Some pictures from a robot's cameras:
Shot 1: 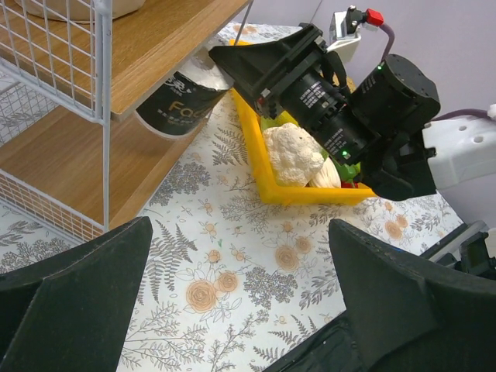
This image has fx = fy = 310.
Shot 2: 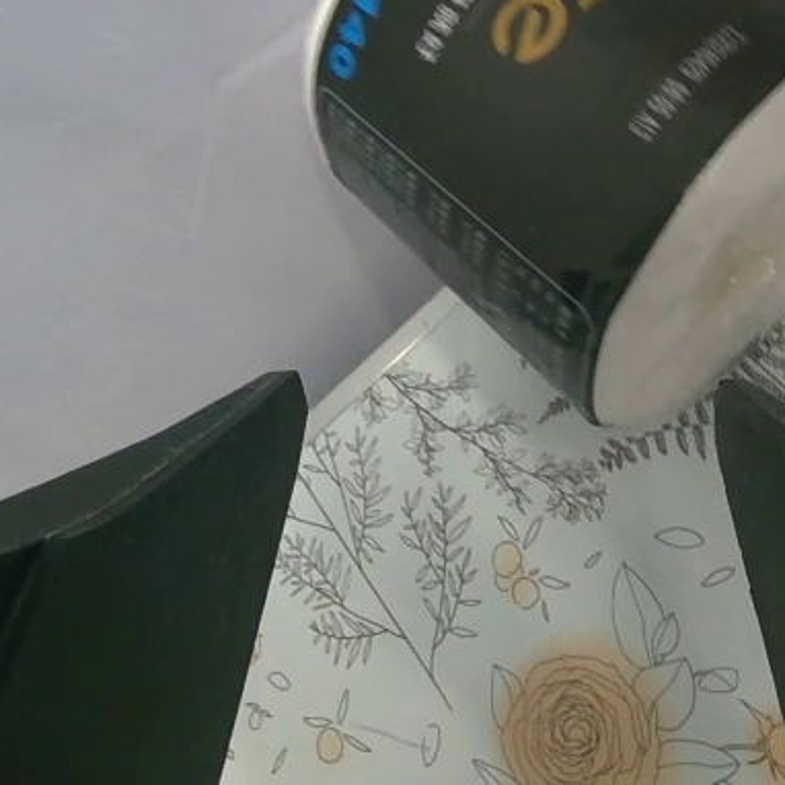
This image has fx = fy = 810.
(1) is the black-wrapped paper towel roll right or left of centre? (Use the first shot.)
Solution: left
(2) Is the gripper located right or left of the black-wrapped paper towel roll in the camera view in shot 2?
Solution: left
